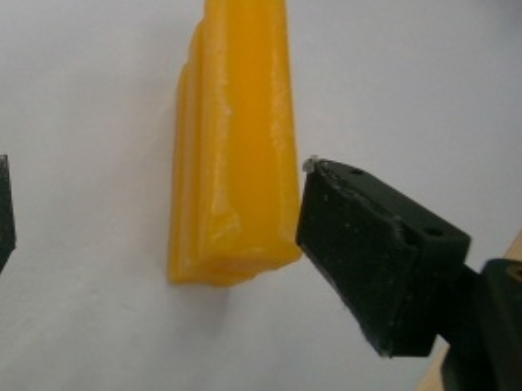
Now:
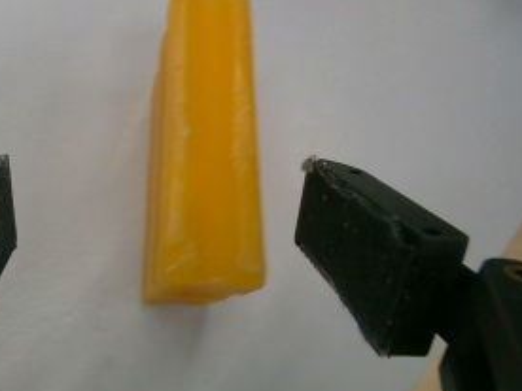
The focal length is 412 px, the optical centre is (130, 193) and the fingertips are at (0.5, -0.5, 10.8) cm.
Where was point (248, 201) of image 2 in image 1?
[287, 177]
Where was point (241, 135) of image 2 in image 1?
[279, 117]
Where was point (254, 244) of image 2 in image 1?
[293, 217]
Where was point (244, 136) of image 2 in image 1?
[282, 119]
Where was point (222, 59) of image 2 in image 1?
[260, 46]
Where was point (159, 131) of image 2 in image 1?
[194, 115]
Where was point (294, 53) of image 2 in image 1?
[313, 53]
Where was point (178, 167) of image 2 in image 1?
[222, 144]
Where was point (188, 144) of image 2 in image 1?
[230, 123]
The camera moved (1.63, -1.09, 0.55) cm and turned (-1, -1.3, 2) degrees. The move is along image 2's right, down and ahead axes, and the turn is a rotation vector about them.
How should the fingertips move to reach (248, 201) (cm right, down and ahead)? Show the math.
Match in image 1: (287, 177)
Lens distortion: small
Corrected for the turn = (287, 177) rotated by (1, 1.3, -2) degrees = (297, 164)
Disparity in x = 297 - 248 = 49 px
Pixels from centre = 297 - 130 = 167 px
Depth = (focal length · move right - pixels from centre · move ahead) / disparity = (412 · 1.63 - 167 · 0.55) / 49 = (671.56 - 91.85) / 49 = 579.71 / 49 = 11.8 cm
Right of the camera = (x - centre x) · depth / focal length = (248 - 130) · 11.8 / 412 = 3.4 cm
Down from the camera = (y - centre y) · depth / focal length = (201 - 193) · 11.8 / 412 = 0.2 cm
From the fingertips = (right, down, depth) - fingertips = (3.4, 0.2, 11.8) - (0.5, -0.5, 10.8) = (2.9, 0.7, 1.0) cm
Between the fingers? maybe
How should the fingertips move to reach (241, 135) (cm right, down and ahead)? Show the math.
Match in image 1: (279, 117)
Lens distortion: small
Corrected for the turn = (279, 117) rotated by (1, 1.3, -2) degrees = (287, 103)
Disparity in x = 287 - 241 = 46 px
Pixels from centre = 287 - 130 = 157 px
Depth = (focal length · move right - pixels from centre · move ahead) / disparity = (412 · 1.63 - 157 · 0.55) / 46 = (671.56 - 86.35) / 46 = 585.21 / 46 = 12.7 cm
Right of the camera = (x - centre x) · depth / focal length = (241 - 130) · 12.7 / 412 = 3.4 cm
Down from the camera = (y - centre y) · depth / focal length = (135 - 193) · 12.7 / 412 = -1.8 cm
From the fingertips = (right, down, depth) - fingertips = (3.4, -1.8, 12.7) - (0.5, -0.5, 10.8) = (2.9, -1.3, 1.9) cm
Between the fingers? no
